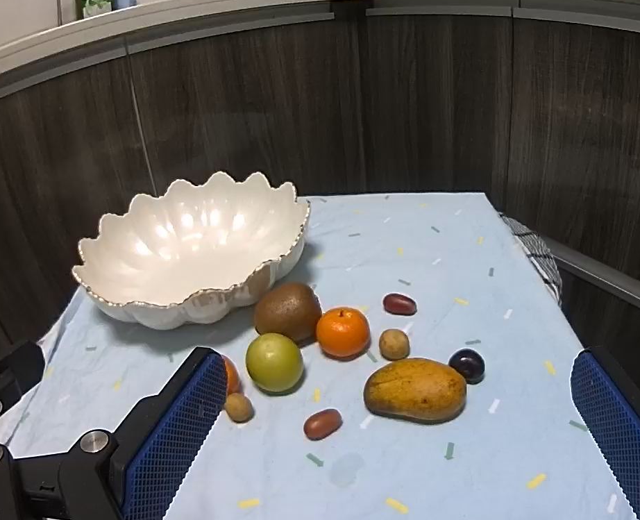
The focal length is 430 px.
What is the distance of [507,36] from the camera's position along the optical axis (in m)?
0.480

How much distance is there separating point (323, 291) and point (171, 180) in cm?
42.3

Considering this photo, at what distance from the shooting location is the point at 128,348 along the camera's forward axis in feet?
1.357

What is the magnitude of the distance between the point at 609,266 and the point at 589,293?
58 millimetres

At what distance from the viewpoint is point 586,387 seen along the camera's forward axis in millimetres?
89

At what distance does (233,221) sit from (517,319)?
0.384 meters

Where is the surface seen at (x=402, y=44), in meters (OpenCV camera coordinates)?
(0.133, -0.376, 0.669)

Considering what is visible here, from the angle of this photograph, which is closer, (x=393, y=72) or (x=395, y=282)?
(x=395, y=282)

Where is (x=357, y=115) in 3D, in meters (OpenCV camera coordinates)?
(0.074, -0.303, 0.865)

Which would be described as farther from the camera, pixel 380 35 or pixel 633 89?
pixel 380 35

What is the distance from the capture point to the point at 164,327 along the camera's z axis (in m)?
0.398

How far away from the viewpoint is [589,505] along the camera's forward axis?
0.203 metres

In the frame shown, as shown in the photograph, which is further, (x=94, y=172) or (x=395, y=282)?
(x=94, y=172)

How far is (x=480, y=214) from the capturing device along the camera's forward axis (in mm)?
536

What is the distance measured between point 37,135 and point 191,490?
60.2cm

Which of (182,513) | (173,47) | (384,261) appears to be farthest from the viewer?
(173,47)

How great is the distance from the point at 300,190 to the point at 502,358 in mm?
621

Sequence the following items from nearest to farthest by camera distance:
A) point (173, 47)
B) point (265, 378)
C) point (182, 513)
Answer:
point (182, 513) → point (265, 378) → point (173, 47)

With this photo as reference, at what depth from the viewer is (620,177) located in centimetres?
41.5

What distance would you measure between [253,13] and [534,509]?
2.584ft

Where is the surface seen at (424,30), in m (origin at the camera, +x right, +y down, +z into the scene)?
(0.159, -0.373, 0.611)

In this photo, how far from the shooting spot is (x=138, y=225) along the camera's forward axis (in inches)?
21.72

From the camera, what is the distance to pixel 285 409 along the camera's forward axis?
1.089 feet
